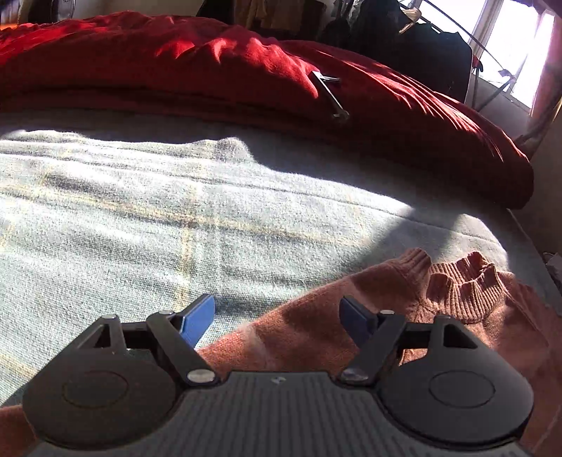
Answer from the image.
What's the depth to the surface at column 222, row 88? About 326 millimeters
Distance of the surface at column 118, row 63 from the lens? About 273 millimeters
Range to the surface at column 493, row 234? About 378 millimeters
So is the surface at column 177, row 150 further from the camera than 100 millimeters, would you say? Answer yes or no. Yes
Let me know whether the surface at column 371, row 41 is farther from the camera than 370 millimeters. Answer yes or no. Yes
Is it the case that the surface at column 448, row 208 is closer to the camera than the surface at column 289, row 259? Answer yes or no. No
